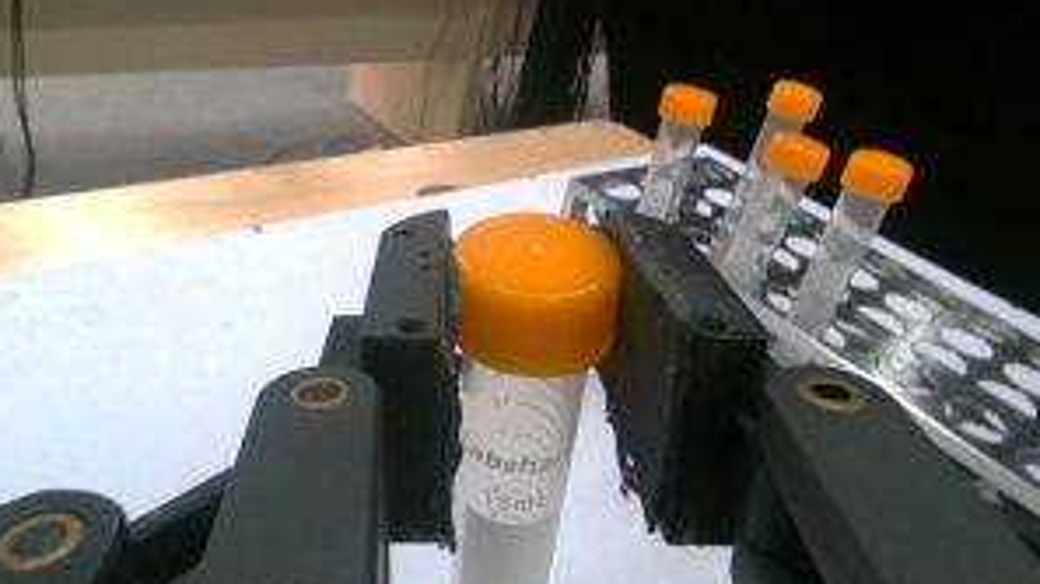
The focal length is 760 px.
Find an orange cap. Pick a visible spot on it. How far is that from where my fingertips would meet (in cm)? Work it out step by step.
Where the fingertips would meet: pixel (515, 278), depth ≈ 11.2 cm
Orange cap: pixel (544, 340), depth ≈ 8.4 cm
Forward = object depth − fingertip depth = 8.4 − 11.2 = -2.8 cm
Right of the fingertips ≈ 0.1 cm
Down from the fingertips ≈ 0.6 cm
Total distance = √(forward² + right² + down²) = √((-2.8)² + 0.1² + 0.6²) = 2.9 cm
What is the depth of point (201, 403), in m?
0.29
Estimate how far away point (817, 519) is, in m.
0.06
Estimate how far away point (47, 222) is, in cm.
41.2
